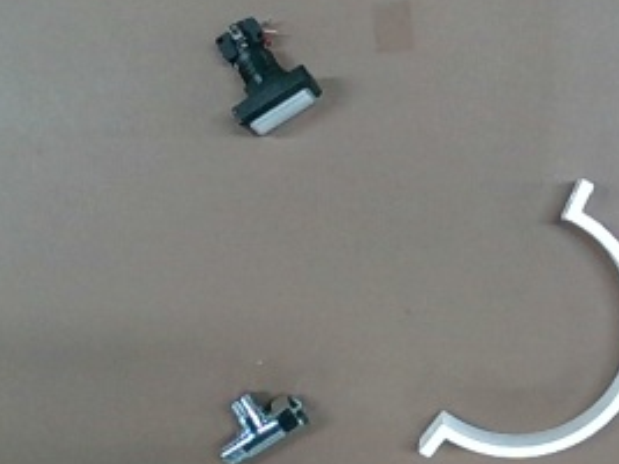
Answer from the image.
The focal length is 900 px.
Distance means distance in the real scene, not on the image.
Give an estimate of the distance between the spot at pixel <427, 19> and the spot at pixel <543, 196>. No need to be exact. -> Around 13 centimeters.
Please report the distance between the lens and the spot at pixel <427, 19>. No need to be exact. -> Around 55 centimeters.
How far away from the viewer does the spot at pixel <339, 251> sit? No need to be exact. -> Around 56 centimeters.
Are the camera and the spot at pixel <323, 138> separated by more than 80 centimeters? -> No.
Depth reading at the spot at pixel <559, 128>? No need to be exact. -> Around 54 centimeters.
From the camera, how far is the spot at pixel <450, 360>? No need to be exact. -> Around 55 centimeters.
